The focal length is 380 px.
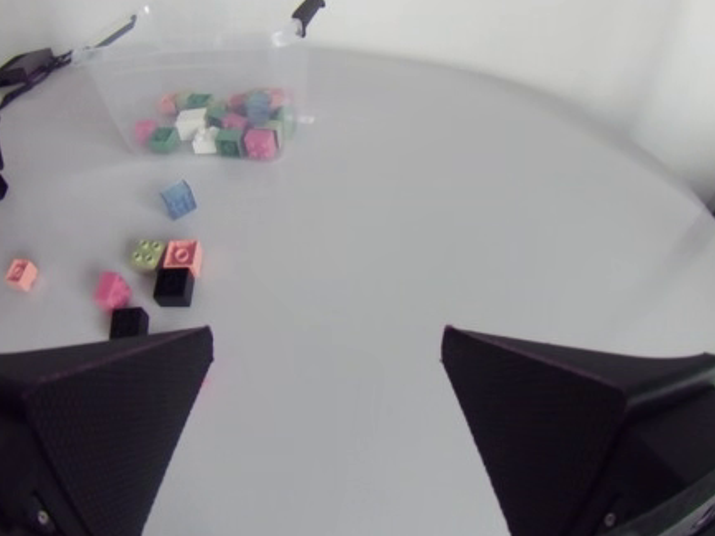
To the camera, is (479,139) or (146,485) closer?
(146,485)

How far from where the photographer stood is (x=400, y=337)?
1.051 feet

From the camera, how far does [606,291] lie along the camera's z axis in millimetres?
357

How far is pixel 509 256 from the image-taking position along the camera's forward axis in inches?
14.84

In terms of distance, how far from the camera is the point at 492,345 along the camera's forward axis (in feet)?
0.26

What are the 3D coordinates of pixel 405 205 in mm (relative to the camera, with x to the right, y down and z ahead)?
(53, -69, 409)

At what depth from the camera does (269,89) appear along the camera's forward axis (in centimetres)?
34.4

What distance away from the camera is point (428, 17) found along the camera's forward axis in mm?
570

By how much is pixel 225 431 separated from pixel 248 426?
19mm

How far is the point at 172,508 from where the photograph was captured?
220 millimetres

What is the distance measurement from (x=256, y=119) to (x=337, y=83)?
24.5 centimetres

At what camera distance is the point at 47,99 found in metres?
0.56

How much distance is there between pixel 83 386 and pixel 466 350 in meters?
0.09

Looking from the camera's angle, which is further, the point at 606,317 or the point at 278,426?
the point at 606,317

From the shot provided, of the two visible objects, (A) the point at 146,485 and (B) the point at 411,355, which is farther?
(B) the point at 411,355

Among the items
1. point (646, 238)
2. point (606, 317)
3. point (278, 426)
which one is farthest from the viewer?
point (646, 238)

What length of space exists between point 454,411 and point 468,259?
15.6cm

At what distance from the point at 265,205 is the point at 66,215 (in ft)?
0.90

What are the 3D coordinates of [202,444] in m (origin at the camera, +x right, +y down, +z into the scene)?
(-0.119, 0.142, 0.255)

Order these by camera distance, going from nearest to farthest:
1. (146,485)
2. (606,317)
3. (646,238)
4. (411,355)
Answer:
1. (146,485)
2. (411,355)
3. (606,317)
4. (646,238)

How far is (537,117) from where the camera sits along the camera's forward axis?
551 mm

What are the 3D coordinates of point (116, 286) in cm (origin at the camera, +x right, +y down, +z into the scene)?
(-22.2, 2.1, 29.7)

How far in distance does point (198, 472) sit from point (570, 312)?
0.37 m
